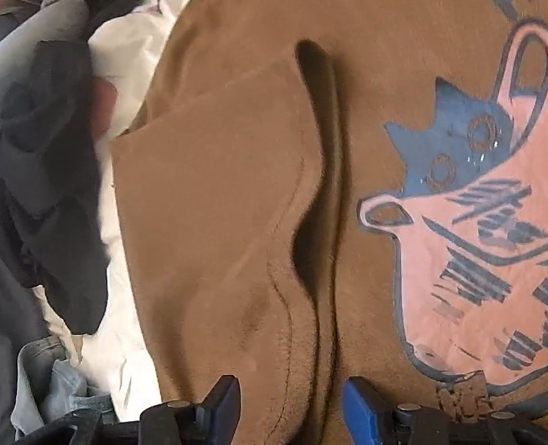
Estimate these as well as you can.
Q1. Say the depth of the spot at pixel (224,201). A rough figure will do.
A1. The z-distance from the camera to the spot at pixel (224,201) is 0.21 metres.

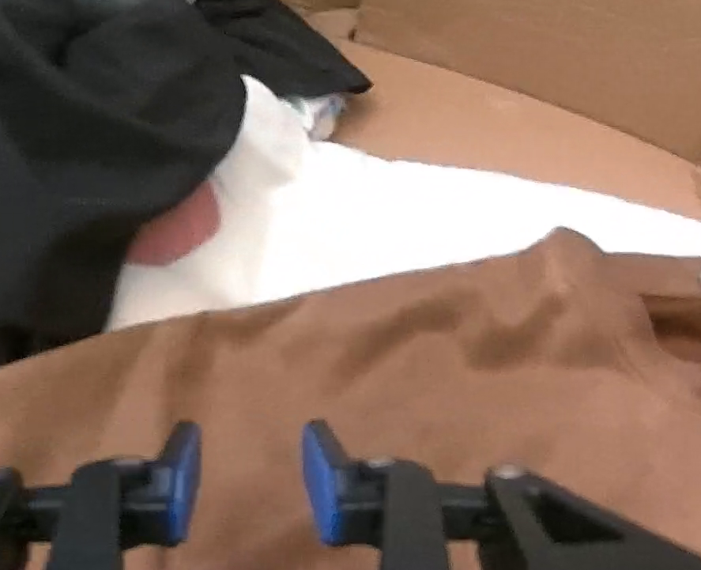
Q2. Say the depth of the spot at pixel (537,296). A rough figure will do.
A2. The z-distance from the camera to the spot at pixel (537,296) is 0.24 metres.

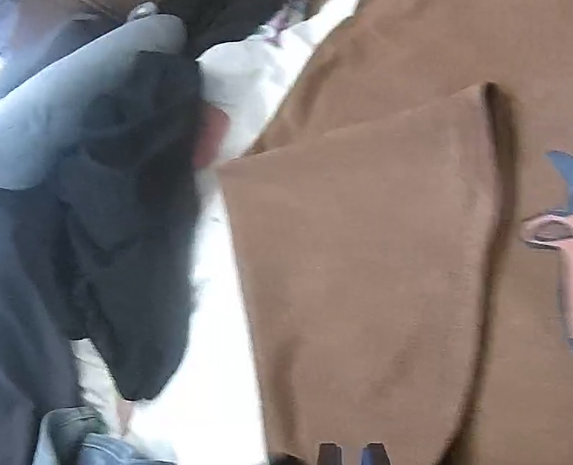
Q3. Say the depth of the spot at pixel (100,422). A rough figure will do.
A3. The z-distance from the camera to the spot at pixel (100,422) is 0.49 metres.

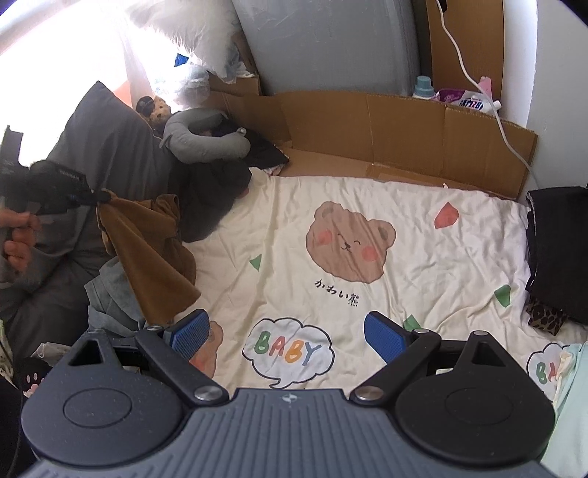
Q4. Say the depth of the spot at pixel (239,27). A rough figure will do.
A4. The z-distance from the camera to the spot at pixel (239,27) is 0.61 metres.

